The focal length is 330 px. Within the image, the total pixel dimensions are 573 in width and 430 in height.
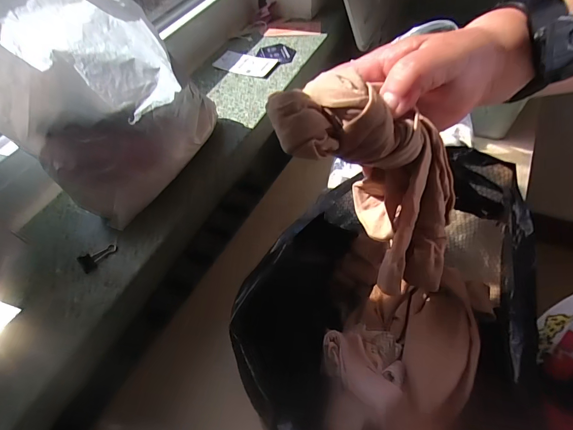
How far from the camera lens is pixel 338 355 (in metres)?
0.285

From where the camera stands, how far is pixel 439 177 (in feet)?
0.749

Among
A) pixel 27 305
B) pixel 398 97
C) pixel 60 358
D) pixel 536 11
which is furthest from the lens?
pixel 27 305

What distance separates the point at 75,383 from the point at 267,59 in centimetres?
50.3

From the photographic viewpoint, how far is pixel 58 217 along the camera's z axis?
377 millimetres

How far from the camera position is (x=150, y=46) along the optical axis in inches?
11.67

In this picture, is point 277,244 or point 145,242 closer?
point 277,244

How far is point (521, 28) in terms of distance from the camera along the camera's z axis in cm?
21.9

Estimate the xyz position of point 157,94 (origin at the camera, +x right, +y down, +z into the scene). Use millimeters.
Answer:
(-122, -114, 309)

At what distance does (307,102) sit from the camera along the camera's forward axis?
0.172 meters

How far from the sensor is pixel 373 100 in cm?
17.2

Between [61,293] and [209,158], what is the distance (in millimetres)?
210

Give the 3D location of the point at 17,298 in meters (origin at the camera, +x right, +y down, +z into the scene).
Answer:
(-0.255, 0.080, 0.312)

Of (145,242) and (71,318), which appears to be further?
(145,242)

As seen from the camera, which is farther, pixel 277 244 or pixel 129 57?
pixel 129 57

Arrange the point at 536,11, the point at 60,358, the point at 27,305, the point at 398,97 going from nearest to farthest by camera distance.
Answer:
the point at 398,97 → the point at 536,11 → the point at 60,358 → the point at 27,305

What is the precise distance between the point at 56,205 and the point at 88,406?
0.287m

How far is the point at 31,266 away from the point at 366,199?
336 millimetres

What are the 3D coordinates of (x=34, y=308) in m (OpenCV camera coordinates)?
(-0.236, 0.088, 0.308)

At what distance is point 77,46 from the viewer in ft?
0.899

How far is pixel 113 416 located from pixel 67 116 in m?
0.301

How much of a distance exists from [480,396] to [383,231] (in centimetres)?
15.5

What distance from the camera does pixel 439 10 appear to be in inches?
29.17
